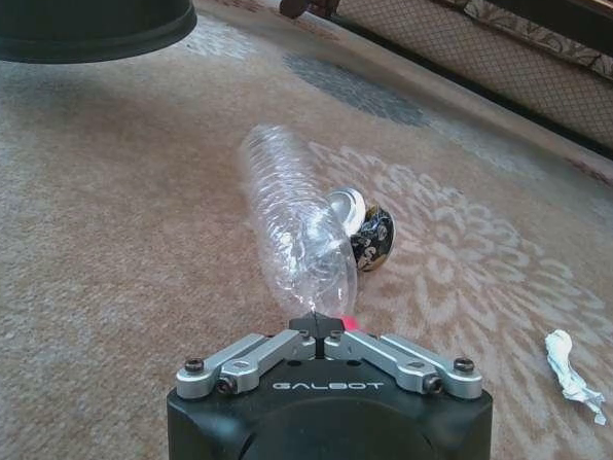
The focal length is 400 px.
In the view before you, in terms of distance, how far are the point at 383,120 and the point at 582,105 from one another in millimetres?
1364

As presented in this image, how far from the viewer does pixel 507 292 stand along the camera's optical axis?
422mm

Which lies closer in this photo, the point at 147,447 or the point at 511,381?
the point at 147,447

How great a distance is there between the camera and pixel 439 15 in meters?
1.757

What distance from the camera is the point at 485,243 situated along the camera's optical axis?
0.504m

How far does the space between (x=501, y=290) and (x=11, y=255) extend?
0.422 metres

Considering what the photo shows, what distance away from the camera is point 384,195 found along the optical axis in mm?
502

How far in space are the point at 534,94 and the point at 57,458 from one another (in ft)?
6.647

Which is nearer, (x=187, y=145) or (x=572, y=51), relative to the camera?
(x=187, y=145)

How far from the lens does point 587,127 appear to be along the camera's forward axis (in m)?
1.713

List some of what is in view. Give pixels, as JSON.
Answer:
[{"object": "clear plastic bottle", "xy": [297, 223]}]

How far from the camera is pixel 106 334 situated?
8.17 inches

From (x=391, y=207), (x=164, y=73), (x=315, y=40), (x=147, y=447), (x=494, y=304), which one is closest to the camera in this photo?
(x=147, y=447)

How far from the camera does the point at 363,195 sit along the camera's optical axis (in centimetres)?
47.9

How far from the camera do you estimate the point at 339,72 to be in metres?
1.019

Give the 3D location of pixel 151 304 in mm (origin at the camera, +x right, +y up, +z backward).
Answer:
(-91, -44, -235)

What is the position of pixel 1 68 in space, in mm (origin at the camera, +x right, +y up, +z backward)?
(-302, 160, -387)

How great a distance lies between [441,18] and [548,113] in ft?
2.026
